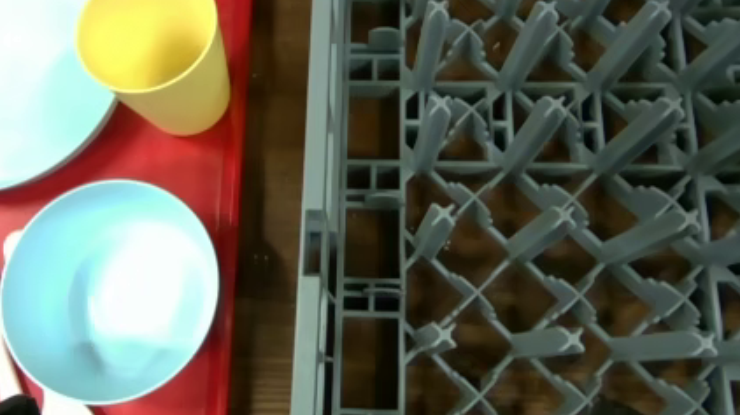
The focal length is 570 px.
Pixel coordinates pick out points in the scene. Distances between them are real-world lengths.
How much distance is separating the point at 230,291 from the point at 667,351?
223mm

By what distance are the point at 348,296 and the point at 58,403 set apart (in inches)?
6.93

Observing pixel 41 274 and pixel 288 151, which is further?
pixel 288 151

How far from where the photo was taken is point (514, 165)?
33.3 cm

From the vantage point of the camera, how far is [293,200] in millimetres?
350

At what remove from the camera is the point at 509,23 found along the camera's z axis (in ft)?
1.225

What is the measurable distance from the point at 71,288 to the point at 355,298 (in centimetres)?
16.9

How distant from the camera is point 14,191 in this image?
13.67 inches

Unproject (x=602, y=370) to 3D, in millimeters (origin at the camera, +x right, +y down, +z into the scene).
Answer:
(124, 88, 317)

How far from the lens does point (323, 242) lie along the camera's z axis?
0.253 m

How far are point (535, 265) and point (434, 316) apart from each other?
67 millimetres

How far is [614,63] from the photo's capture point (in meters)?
0.330

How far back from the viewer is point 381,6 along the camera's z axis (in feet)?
1.251

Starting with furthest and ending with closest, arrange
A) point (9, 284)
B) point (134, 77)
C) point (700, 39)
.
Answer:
point (700, 39)
point (134, 77)
point (9, 284)

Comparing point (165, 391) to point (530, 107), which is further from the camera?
point (530, 107)

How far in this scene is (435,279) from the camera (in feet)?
1.094

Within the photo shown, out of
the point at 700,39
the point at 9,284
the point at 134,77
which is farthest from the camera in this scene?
the point at 700,39

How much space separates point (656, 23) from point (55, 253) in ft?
1.119

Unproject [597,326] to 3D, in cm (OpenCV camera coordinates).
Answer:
(12.3, 6.5, 32.2)

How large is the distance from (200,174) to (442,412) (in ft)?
0.663

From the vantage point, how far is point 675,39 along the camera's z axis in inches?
14.48

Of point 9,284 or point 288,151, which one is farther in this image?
point 288,151

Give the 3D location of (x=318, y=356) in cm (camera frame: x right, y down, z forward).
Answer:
(-2.2, 6.2, 23.5)
